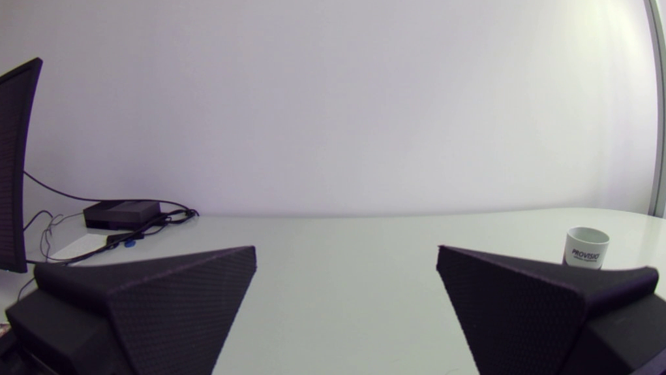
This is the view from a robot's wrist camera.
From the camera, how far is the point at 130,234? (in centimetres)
61.1
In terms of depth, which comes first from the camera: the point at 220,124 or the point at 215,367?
point at 215,367
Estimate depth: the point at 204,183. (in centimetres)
80.5
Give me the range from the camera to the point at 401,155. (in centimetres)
77.2
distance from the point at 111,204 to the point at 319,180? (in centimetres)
67.1
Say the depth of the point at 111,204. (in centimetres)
74.3
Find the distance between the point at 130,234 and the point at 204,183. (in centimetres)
27.0
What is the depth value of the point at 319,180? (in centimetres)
79.4
